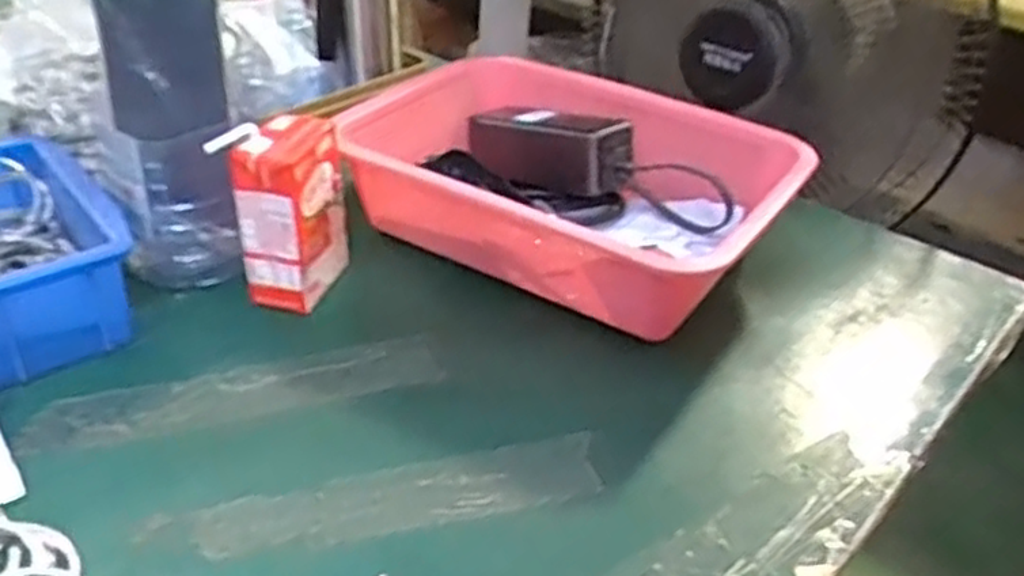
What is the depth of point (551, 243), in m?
0.599
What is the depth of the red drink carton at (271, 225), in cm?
56.5
